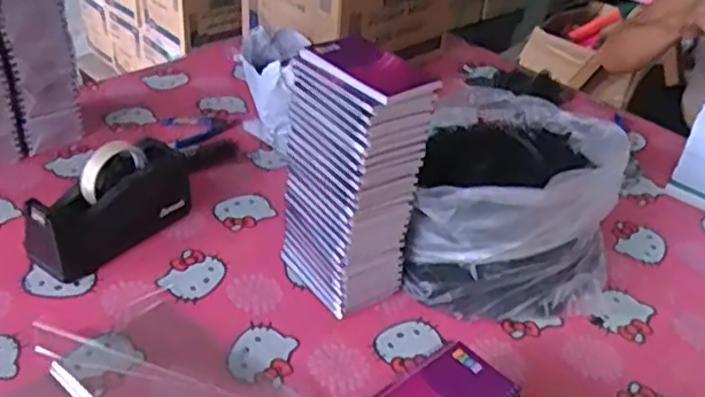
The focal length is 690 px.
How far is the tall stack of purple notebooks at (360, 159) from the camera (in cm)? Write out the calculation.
Opposite edges: (375, 44), (323, 305)
True span ≈ 30.4 cm
Span in the image = √((375 - 323)² + (305 - 44)²) = 266 px
Distance = focal length × true span / span in the image = 690 × 30.4 / 266 = 78.9 cm
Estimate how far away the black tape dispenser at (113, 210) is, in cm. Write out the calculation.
Opposite edges: (26, 254), (187, 162)
True span ≈ 22.7 cm
Span in the image = √((187 - 26)² + (254 - 162)²) = 185 px
Distance = focal length × true span / span in the image = 690 × 22.7 / 185 = 84.7 cm
